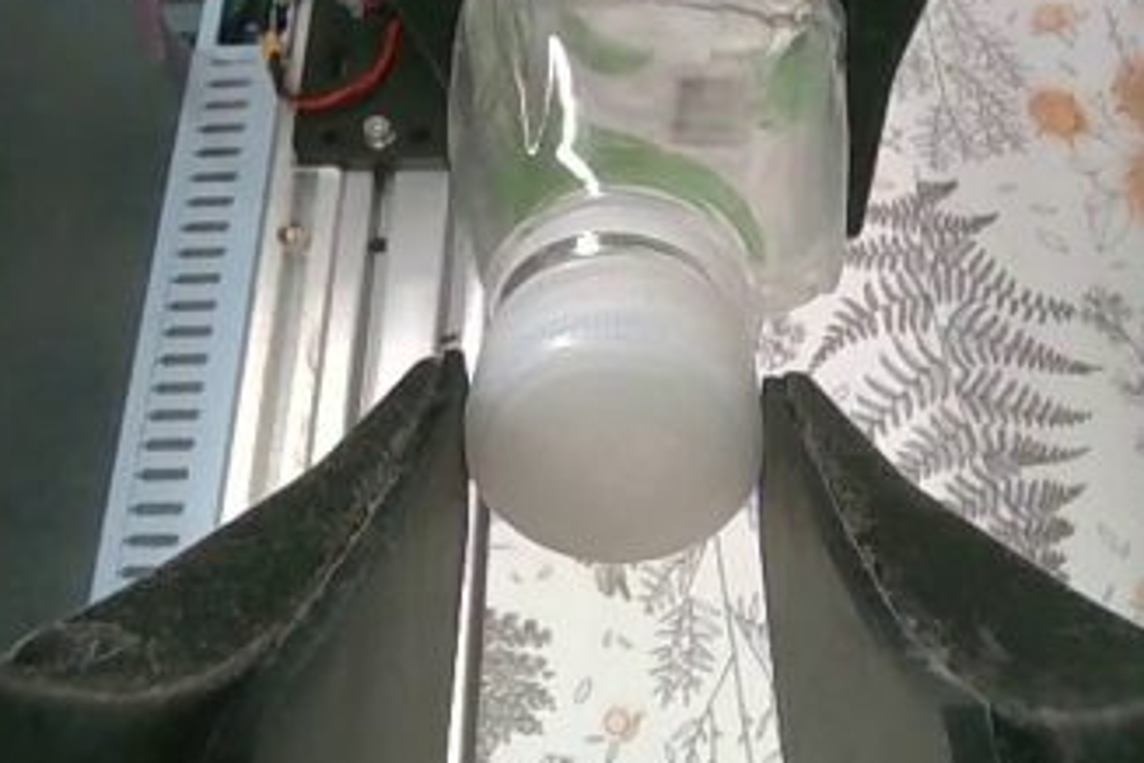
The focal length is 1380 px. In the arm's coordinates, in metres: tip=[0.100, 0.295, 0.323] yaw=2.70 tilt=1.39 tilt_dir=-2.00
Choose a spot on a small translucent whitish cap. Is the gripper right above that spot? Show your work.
Small translucent whitish cap: at (613, 446)
Where the gripper would land: (616, 398)
Gap right in the image ≈ 0.000 m
Gap up in the image ≈ -0.008 m
Image right, in the arm's axes = (cos(yaw), sin(yaw)) = (cos(2.70), sin(2.70)) = (-0.904, 0.427)
Image up, in the arm's axes = (-sin(yaw), cos(yaw)) = (-0.427, -0.904)
Move = gap right · image right + gap up · image up = 0.000 · (-0.904, 0.427) + (-0.008) · (-0.427, -0.904) = (0.003, 0.007) m
Target = tip + move = (0.100, 0.295) + (0.003, 0.007) = (0.103, 0.302) m
Length of the move = √(0.003² + 0.007²) = 0.008 m
Lined up (within 0.02 m)? 0.008 < 0.02, so yes
